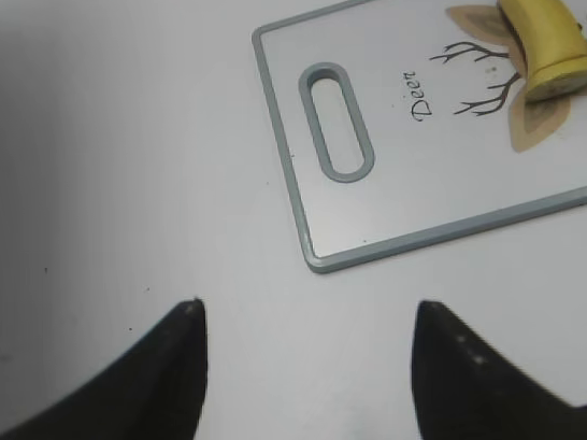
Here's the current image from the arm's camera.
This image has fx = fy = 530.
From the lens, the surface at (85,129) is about 433 millimeters away.
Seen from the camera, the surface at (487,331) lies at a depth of 324 millimeters.
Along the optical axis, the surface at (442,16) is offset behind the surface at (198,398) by 303 millimeters.
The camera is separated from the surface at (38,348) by 362 millimeters.
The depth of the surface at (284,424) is 320 millimeters.
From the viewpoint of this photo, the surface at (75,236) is 394 millimeters away.
